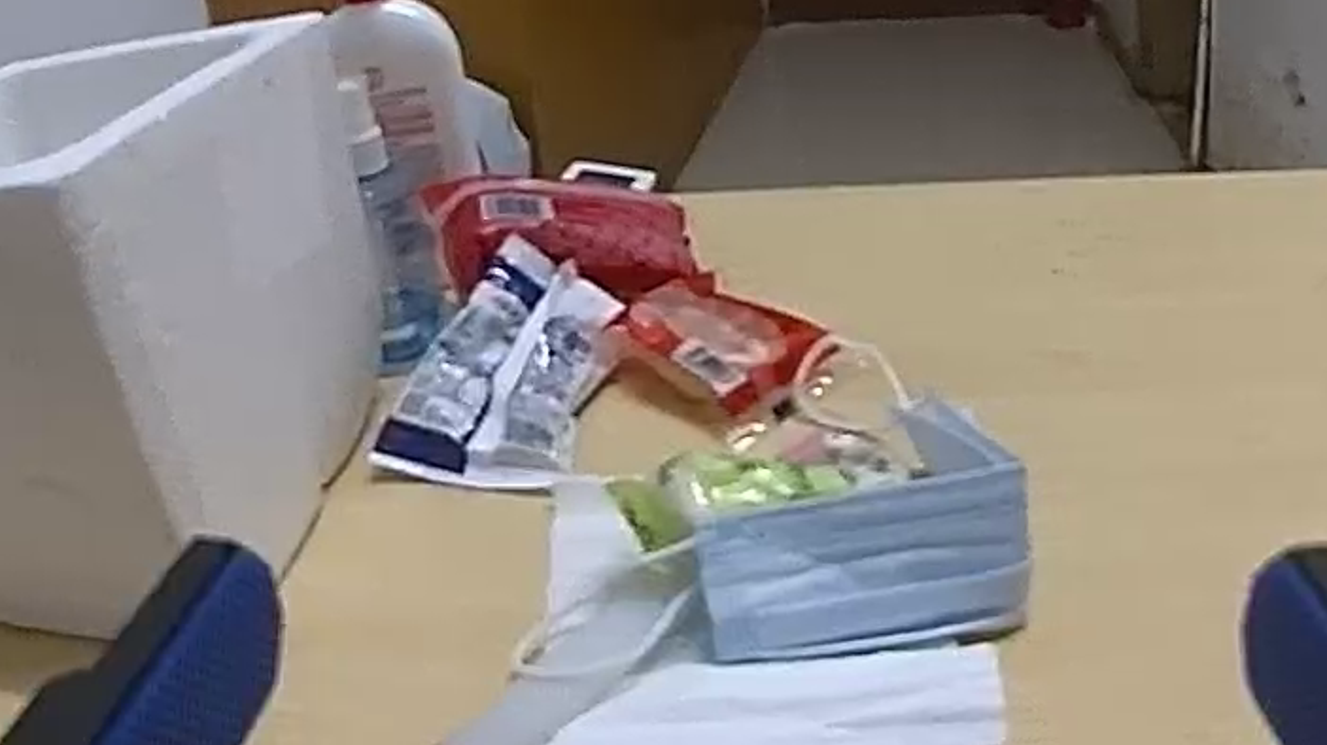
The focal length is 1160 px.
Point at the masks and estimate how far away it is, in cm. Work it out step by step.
Location: (872, 568)
Edge pixels: (693, 547), (1028, 512)
Apparent span = sqrt((1028 - 693)**2 + (547 - 512)**2) = 337 px
True span ~ 9.1 cm
Depth = focal length * true span / apparent span = 1160 * 9.1 / 337 = 31.3 cm
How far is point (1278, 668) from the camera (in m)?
0.097
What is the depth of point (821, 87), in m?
3.529
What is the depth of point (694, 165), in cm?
296.7
